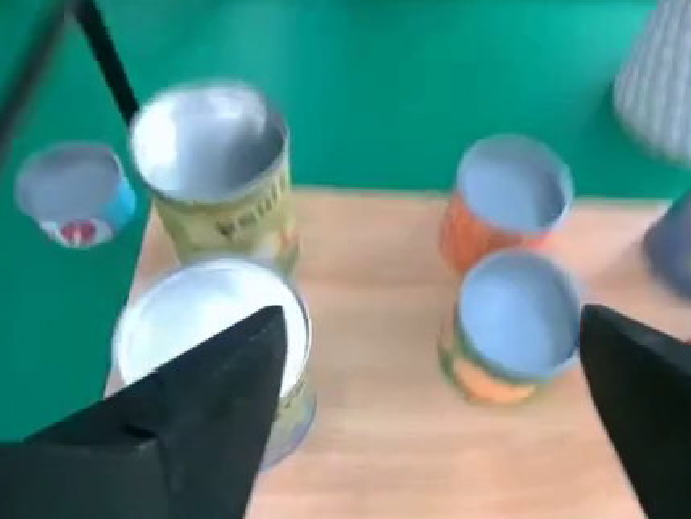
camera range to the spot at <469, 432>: 27.3 cm.
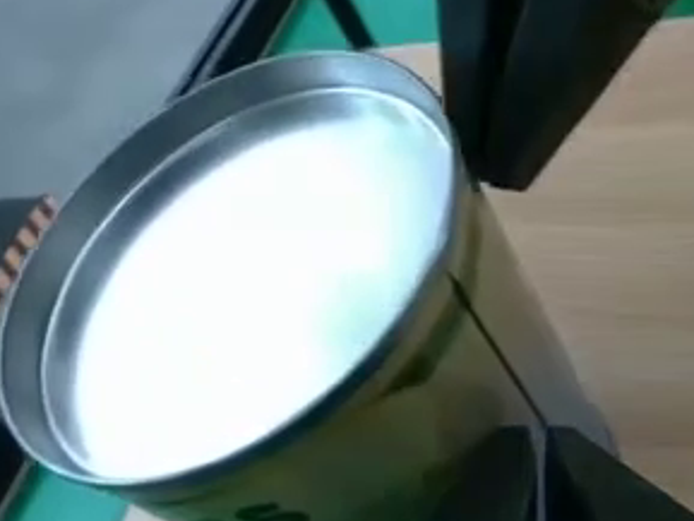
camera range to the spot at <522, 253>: 20.2 cm.
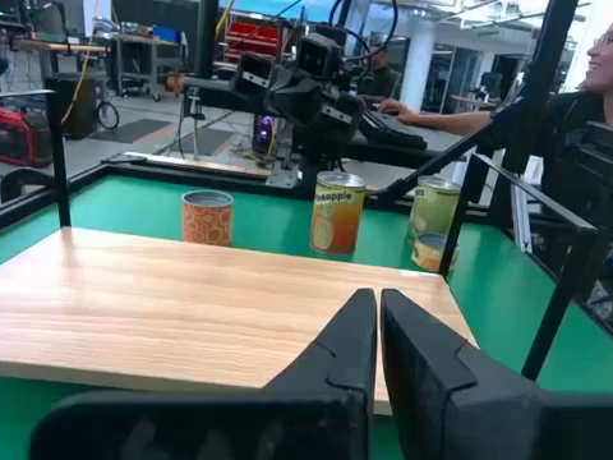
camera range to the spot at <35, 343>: 28.0 cm.
